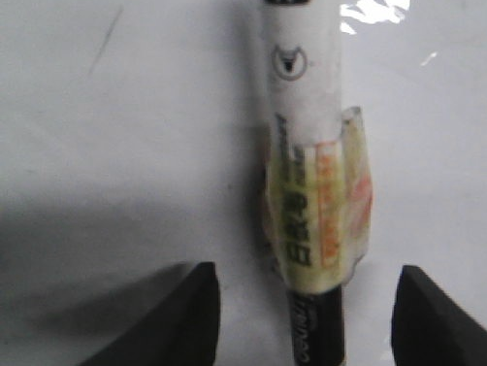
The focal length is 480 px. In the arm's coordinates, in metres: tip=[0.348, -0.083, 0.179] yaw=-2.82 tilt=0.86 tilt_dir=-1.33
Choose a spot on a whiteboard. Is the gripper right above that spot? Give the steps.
Whiteboard: pixel (481, 54)
Going straight down, the gripper lands at: (309, 298)
Error right in the picture ≈ 0.039 m
Error up in the picture ≈ 0.058 m
Picture right, in the arm's axes = (cos(yaw), sin(yaw)) = (cos(-2.82), sin(-2.82)) = (-0.949, -0.316)
Picture up, in the arm's axes = (-sin(yaw), cos(yaw)) = (0.316, -0.949)
Move = error right × picture right + error up × picture up = 0.039 × (-0.949, -0.316) + 0.058 × (0.316, -0.949) = (-0.019, -0.067) m
Goal = tip + move = (0.348, -0.083) + (-0.019, -0.067) = (0.329, -0.150) m
Distance to move = √((-0.019)² + (-0.067)²) = 0.070 m
Lined up (within 0.02 m)? 0.070 ≥ 0.02, so no
